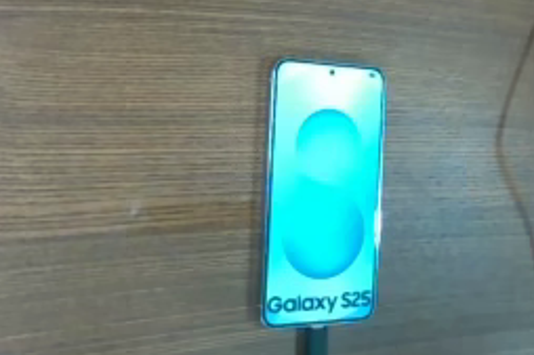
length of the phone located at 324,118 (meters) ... 0.145
